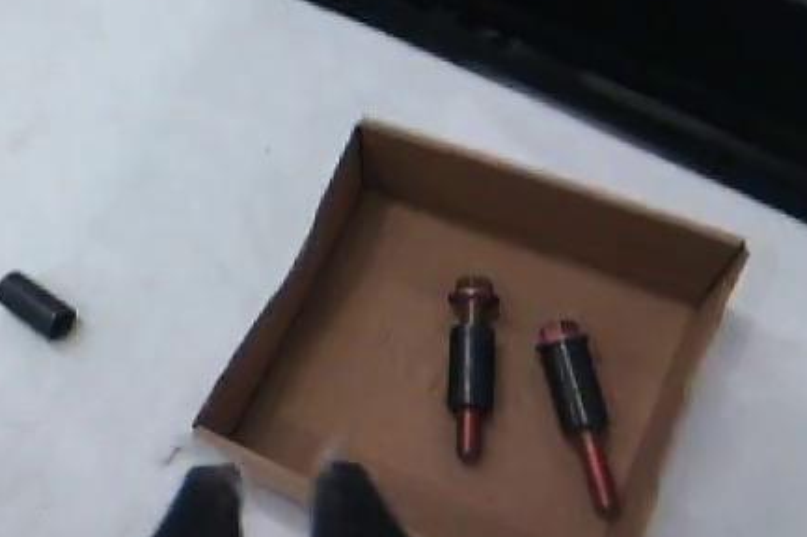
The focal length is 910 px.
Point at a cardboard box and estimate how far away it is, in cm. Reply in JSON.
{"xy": [364, 347], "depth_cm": 37.5}
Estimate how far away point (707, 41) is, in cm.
39.2
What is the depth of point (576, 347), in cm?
34.8
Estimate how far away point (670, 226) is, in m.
0.33
